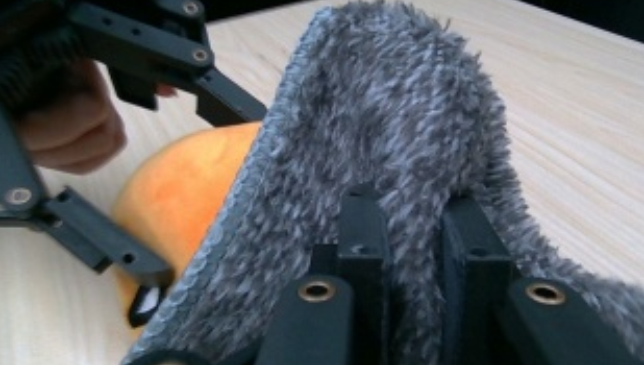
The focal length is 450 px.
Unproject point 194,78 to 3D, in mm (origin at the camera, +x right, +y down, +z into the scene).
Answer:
(-47, -39, 173)

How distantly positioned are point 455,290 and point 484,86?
46mm

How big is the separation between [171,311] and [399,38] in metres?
0.073

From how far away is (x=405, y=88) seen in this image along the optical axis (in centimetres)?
9.6

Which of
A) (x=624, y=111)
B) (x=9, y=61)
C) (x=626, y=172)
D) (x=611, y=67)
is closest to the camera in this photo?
(x=9, y=61)

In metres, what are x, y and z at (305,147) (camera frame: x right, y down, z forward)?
(-0.003, -0.008, 0.098)

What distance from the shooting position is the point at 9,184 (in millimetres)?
142

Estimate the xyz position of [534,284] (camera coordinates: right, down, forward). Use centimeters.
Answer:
(3.3, 1.6, 6.8)

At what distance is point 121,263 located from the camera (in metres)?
0.144

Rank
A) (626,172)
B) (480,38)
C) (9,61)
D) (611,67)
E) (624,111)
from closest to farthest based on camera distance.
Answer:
(9,61), (626,172), (624,111), (611,67), (480,38)

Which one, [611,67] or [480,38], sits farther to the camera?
[480,38]

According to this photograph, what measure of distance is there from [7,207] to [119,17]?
0.078 meters

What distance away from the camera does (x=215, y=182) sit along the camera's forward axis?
5.47 inches

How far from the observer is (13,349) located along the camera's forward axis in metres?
0.224

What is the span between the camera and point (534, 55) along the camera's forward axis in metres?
0.437

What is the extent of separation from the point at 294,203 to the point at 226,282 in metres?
0.021

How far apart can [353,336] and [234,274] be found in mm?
32

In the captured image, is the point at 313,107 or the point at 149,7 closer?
the point at 313,107

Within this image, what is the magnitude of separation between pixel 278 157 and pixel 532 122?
30.7 cm

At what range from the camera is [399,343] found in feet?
0.263

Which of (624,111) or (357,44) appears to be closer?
(357,44)

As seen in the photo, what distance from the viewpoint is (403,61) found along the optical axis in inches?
3.84

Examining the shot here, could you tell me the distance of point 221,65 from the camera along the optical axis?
456 millimetres
